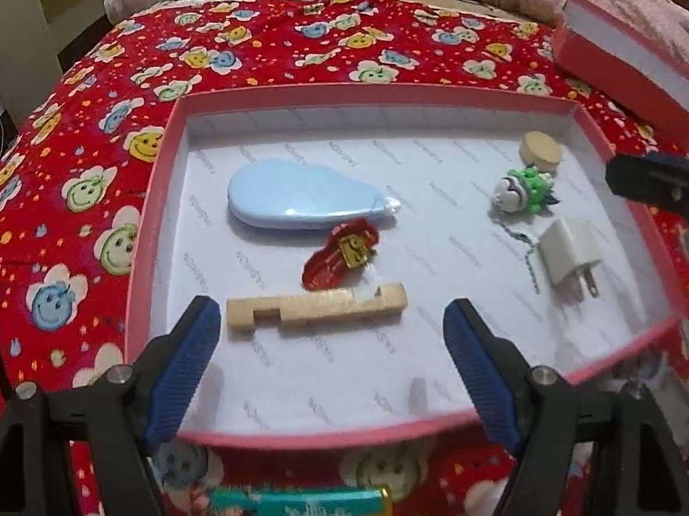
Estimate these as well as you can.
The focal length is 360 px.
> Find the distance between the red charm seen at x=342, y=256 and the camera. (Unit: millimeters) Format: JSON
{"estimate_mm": 154}
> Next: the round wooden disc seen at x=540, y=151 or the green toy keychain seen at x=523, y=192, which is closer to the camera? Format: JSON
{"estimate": "green toy keychain"}
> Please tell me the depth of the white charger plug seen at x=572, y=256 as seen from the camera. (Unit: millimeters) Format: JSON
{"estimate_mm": 147}
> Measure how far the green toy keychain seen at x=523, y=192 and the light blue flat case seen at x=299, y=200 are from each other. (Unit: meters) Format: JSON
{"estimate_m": 0.122}
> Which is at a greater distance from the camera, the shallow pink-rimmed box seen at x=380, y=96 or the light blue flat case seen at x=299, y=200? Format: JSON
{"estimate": "shallow pink-rimmed box"}
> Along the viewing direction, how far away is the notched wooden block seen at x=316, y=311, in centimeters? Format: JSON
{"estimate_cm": 14.1}
